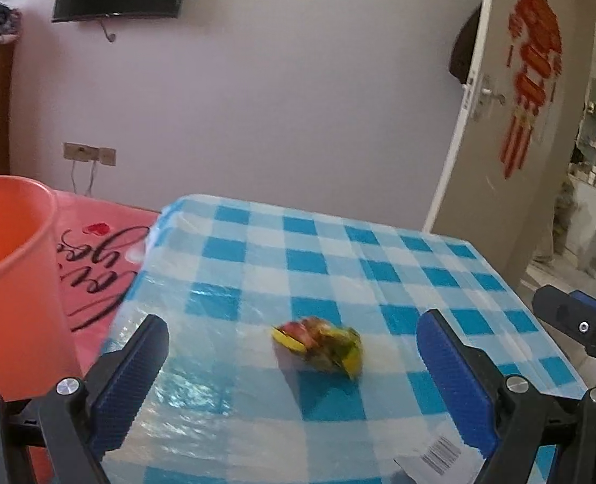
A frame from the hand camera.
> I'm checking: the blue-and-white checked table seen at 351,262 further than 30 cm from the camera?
Yes.
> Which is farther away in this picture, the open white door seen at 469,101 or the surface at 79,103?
The surface at 79,103 is more distant.
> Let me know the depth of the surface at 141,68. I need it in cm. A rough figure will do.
I'd say 129 cm.
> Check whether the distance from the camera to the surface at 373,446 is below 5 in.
No.
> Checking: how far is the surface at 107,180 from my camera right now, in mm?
Depth: 1546 mm.
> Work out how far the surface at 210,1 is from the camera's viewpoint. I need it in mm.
Depth: 1170 mm.
